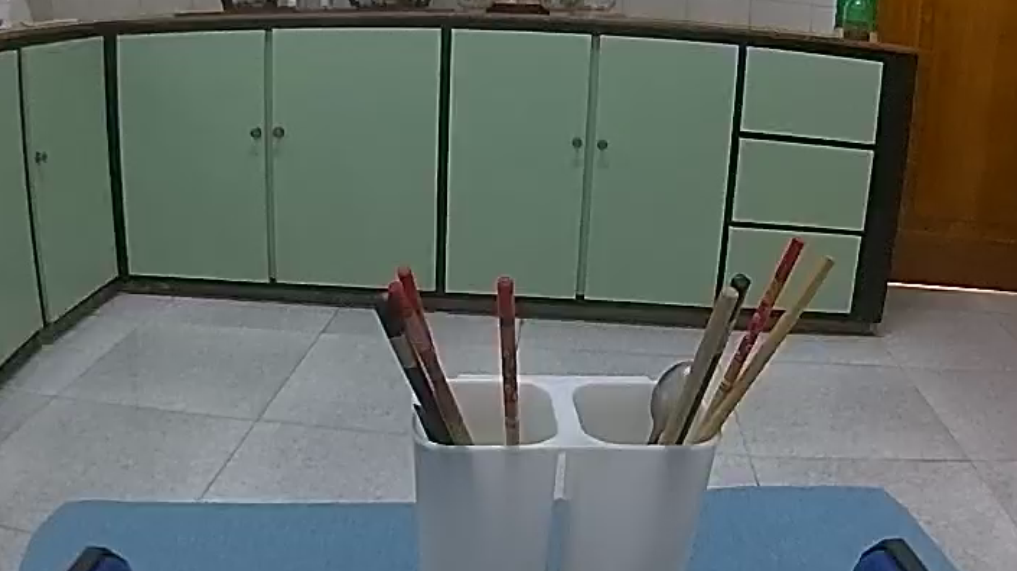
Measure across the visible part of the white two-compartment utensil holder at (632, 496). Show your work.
True span ≈ 14.1 cm
Edges: (417, 503), (701, 503)
Span in pixels = 701 - 417 = 284 px
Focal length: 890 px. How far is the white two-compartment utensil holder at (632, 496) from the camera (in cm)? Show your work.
Depth = focal length * true span / span in pixels = 890 * 14.1 / 284 = 44.2 cm
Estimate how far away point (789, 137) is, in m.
2.119
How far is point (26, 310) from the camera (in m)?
1.876
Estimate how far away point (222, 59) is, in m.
2.186
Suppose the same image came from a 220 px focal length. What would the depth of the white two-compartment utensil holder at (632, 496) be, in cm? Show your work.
Depth = focal length * true span / span in pixels = 220 * 14.1 / 284 = 10.9 cm
